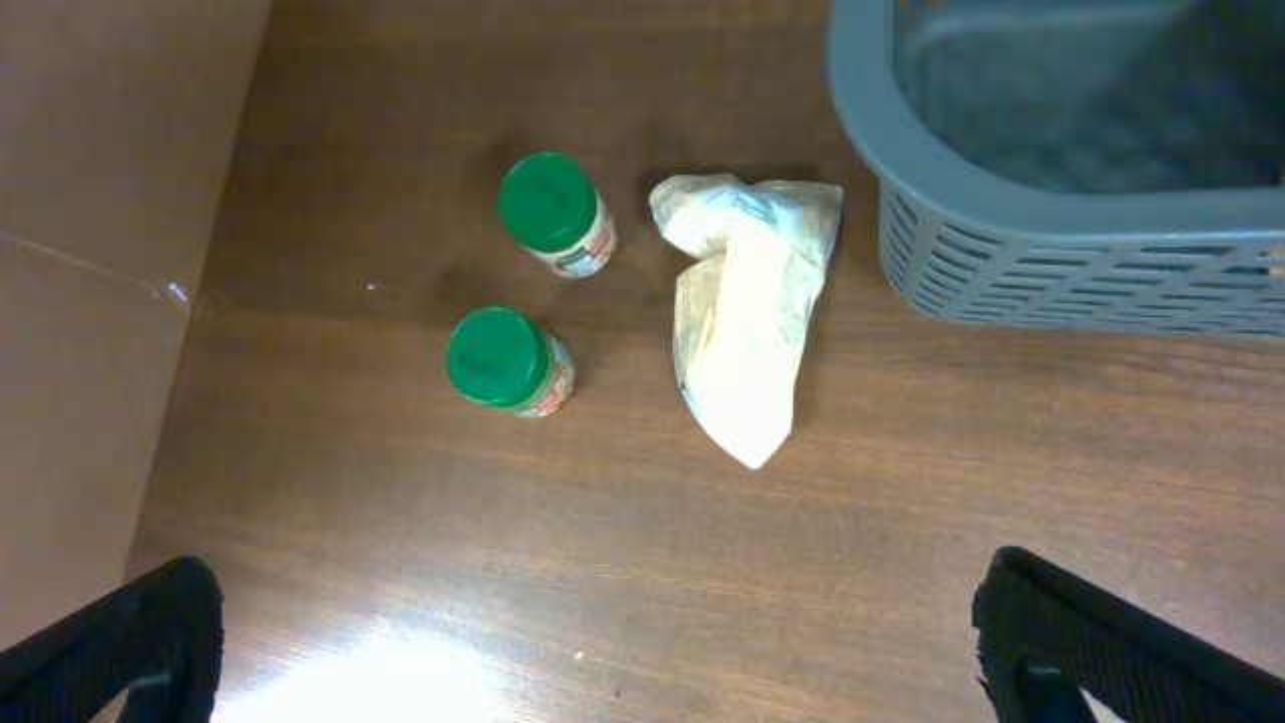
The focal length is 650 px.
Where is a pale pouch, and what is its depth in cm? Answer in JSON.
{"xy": [755, 231], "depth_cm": 43.7}
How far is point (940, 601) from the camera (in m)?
0.41
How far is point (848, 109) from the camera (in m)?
0.20
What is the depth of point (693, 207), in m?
0.46
